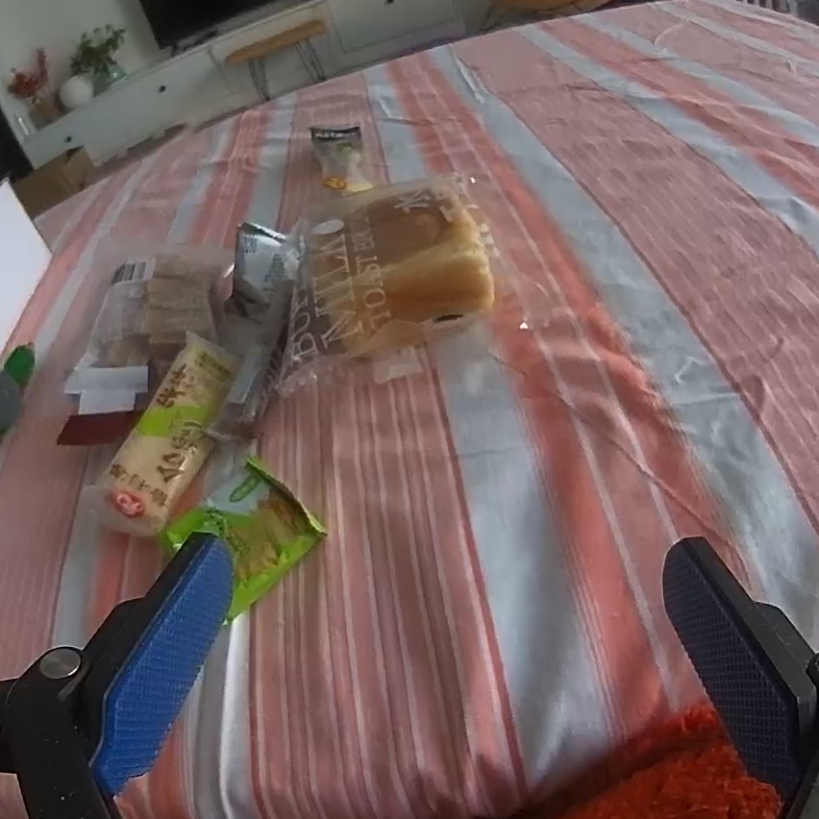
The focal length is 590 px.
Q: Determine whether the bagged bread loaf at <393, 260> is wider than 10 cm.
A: Nope.
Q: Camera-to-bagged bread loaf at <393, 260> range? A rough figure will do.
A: ~24 cm.
